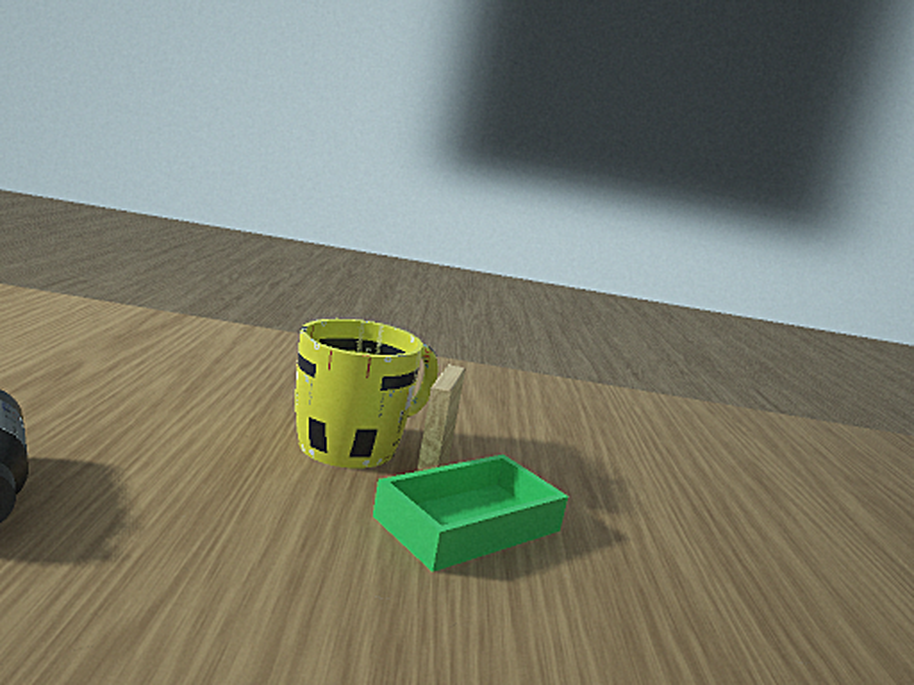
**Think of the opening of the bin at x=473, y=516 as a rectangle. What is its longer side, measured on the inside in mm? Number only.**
85

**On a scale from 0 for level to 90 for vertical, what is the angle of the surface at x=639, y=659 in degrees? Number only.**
0

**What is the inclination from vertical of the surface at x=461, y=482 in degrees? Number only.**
1

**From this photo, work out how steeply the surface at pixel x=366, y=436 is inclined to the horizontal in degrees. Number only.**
82

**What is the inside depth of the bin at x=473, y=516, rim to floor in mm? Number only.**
18

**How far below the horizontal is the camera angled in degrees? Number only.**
16

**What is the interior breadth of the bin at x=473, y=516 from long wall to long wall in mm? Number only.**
47

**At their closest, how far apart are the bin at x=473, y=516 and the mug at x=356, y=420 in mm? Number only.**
46

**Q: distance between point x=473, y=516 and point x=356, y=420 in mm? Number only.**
91

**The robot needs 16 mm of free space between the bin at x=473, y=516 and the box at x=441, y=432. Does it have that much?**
No.

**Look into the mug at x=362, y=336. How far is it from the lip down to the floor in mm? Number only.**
74

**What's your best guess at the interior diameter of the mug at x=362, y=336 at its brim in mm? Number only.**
71

